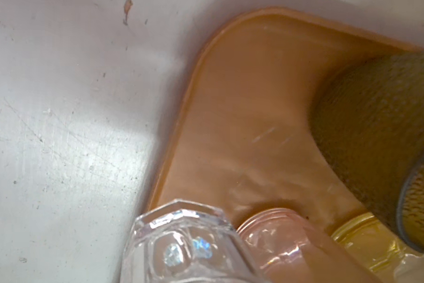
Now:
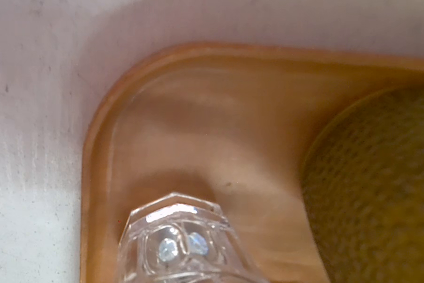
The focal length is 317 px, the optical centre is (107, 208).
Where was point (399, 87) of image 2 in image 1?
[371, 56]
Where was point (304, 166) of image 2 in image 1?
[313, 106]
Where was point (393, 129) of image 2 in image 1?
[372, 70]
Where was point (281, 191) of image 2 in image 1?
[297, 124]
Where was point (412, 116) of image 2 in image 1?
[382, 64]
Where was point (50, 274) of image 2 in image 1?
[125, 179]
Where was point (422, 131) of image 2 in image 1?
[388, 67]
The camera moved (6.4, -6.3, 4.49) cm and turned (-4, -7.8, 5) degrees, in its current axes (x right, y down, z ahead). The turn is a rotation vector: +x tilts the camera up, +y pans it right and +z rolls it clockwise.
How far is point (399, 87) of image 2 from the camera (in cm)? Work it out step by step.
In image 1: (371, 56)
Lens distortion: small, but non-square pixels can throw off triangulation
Estimated depth ≈ 9.3 cm
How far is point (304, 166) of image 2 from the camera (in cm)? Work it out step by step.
In image 1: (313, 106)
Lens distortion: small, but non-square pixels can throw off triangulation
Estimated depth ≈ 11.3 cm
